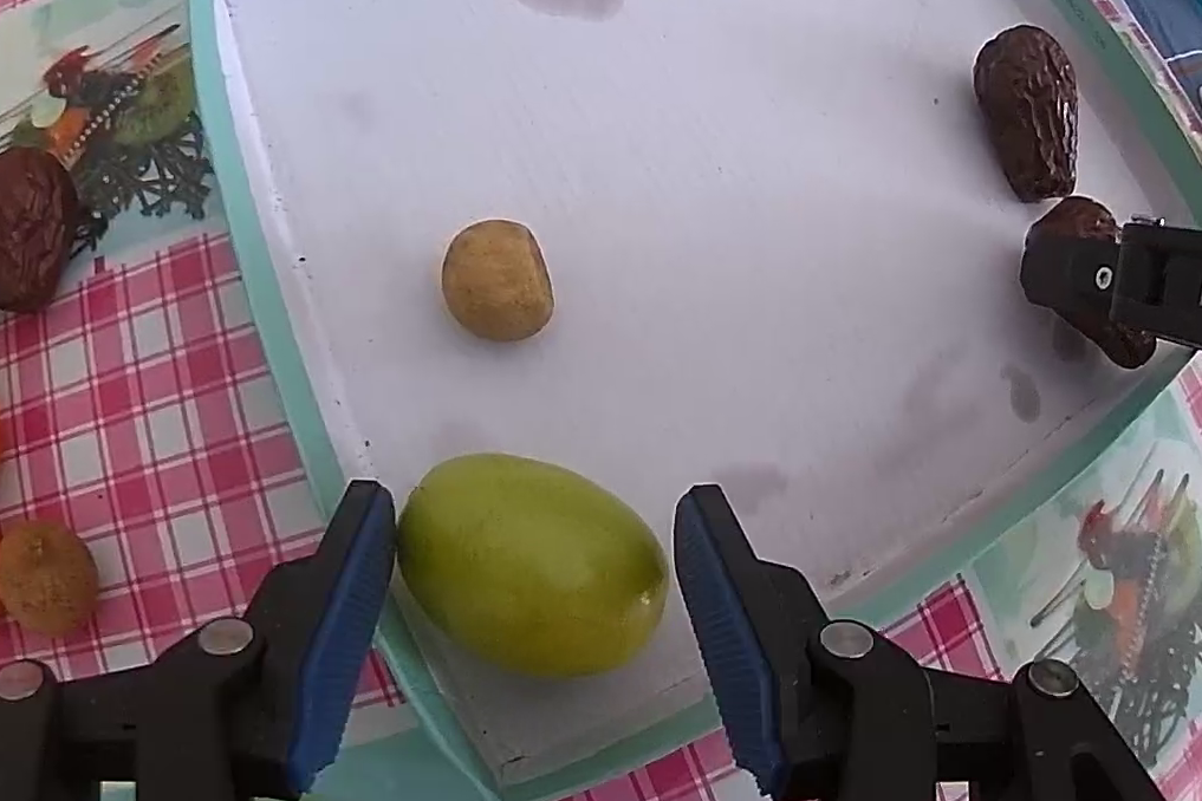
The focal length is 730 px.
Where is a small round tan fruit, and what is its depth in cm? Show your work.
Position in the image: (498, 278)
Opposite edges: (477, 223), (512, 343)
Apparent size = √((512 − 477)² + (343 − 223)²) = 125 px
Physical size ≈ 2.6 cm
Depth = focal length × physical size / apparent size = 730 × 2.6 / 125 = 15.2 cm
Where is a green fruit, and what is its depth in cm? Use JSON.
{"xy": [534, 562], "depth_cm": 10.4}
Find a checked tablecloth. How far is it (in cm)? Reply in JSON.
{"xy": [136, 326], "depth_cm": 16.6}
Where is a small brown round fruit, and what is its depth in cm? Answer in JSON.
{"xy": [46, 574], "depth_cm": 12.3}
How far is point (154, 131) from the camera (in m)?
0.189
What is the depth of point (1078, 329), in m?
0.160
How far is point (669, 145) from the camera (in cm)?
18.7
